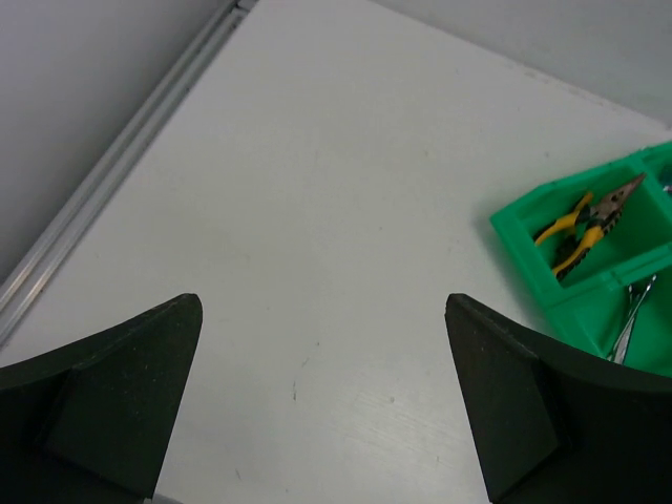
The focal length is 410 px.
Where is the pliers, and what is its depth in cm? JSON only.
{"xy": [601, 217], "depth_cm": 46.4}
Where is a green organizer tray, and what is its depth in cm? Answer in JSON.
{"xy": [570, 309], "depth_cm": 42.2}
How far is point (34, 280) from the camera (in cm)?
39.8
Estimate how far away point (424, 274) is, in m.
0.462
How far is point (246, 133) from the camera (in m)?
0.495
